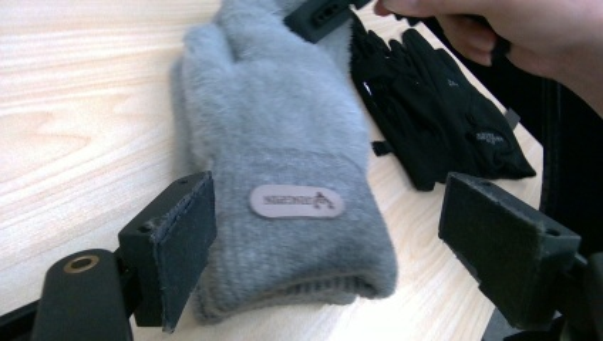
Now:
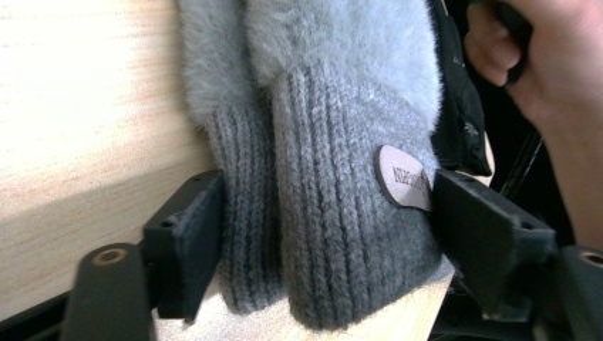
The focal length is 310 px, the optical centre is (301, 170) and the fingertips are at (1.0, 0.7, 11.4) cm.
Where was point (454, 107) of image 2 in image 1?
[457, 124]
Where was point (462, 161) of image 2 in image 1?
[479, 170]
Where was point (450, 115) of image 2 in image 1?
[453, 133]
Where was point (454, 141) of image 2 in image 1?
[460, 153]
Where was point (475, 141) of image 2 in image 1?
[500, 147]
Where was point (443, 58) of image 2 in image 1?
[435, 86]
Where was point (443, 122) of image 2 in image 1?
[445, 140]
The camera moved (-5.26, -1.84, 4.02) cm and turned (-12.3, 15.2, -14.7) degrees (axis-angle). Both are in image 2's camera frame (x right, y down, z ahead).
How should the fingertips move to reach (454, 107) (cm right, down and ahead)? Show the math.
Same point in image 1: (457, 124)
Lens distortion: small
Corrected for the turn = (457, 124) rotated by (12.3, -15.2, 14.7) degrees = (383, 91)
Parallax in x = 383 − 454 = -71 px
Pixels from centre = 383 − 301 = 82 px
Depth = (focal length × move right − pixels from centre × move ahead) / parallax = (310 × (-5.26) − 82 × 4.02) / (-71) = (-1630.6 − 329.64) / (-71) = -1960.24 / (-71) = 27.6 cm
Right of the camera = (x − centre x) × depth / focal length = (454 − 301) × 27.6 / 310 = 13.6 cm
Down from the camera = (y − centre y) × depth / focal length = (107 − 170) × 27.6 / 310 = -5.6 cm
From the fingertips = (right, down, depth) − fingertips = (13.6, -5.6, 27.6) − (1.0, 0.7, 11.4) = (12.6, -6.3, 16.2) cm
Would the fingertips close on that exact spot? no
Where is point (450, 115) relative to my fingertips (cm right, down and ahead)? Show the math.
Same point in image 1: (453, 133)
Lens distortion: small
Corrected for the turn = (453, 133) rotated by (12.3, -15.2, 14.7) degrees = (377, 98)
Parallax in x = 377 − 450 = -73 px
Pixels from centre = 377 − 301 = 76 px
Depth = (focal length × move right − pixels from centre × move ahead) / parallax = (310 × (-5.26) − 76 × 4.02) / (-73) = (-1630.6 − 305.52) / (-73) = -1936.12 / (-73) = 26.5 cm
Right of the camera = (x − centre x) × depth / focal length = (450 − 301) × 26.5 / 310 = 12.7 cm
Down from the camera = (y − centre y) × depth / focal length = (115 − 170) × 26.5 / 310 = -4.7 cm
From the fingertips = (right, down, depth) − fingertips = (12.7, -4.7, 26.5) − (1.0, 0.7, 11.4) = (11.7, -5.4, 15.1) cm
Would the fingertips close on that exact spot? no
